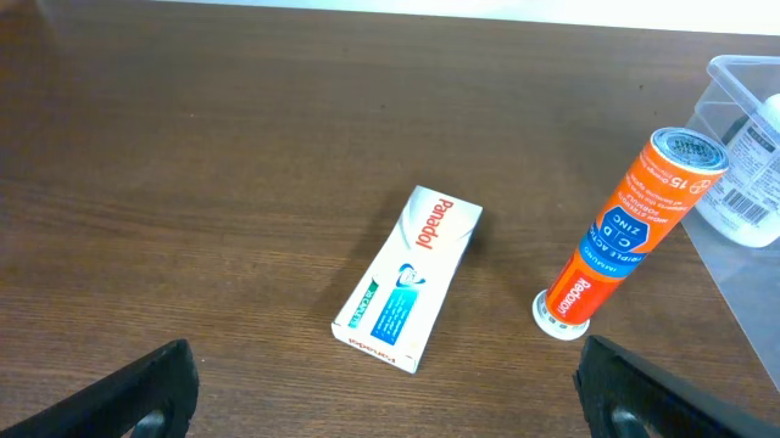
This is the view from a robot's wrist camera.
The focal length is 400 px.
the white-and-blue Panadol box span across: 4.6 centimetres
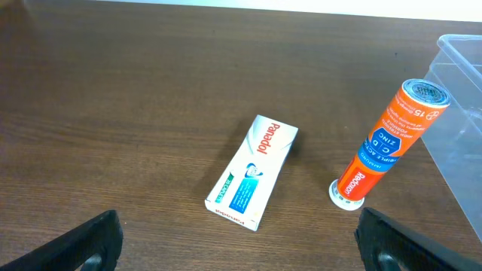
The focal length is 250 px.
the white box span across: 4.6 centimetres
